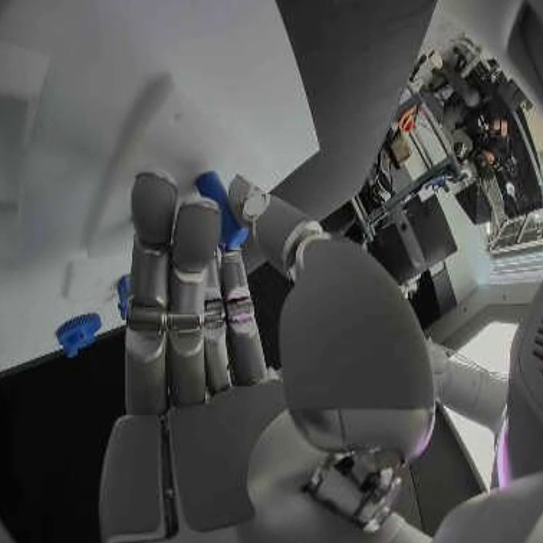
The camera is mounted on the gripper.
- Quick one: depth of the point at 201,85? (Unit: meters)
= 0.068
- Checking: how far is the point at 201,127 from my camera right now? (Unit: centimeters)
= 8.7
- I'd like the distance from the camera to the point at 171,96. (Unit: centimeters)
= 6.4
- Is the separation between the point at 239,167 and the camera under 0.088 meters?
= No
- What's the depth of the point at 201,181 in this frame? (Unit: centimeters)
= 11.4
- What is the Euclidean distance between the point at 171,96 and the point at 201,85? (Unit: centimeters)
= 1.4
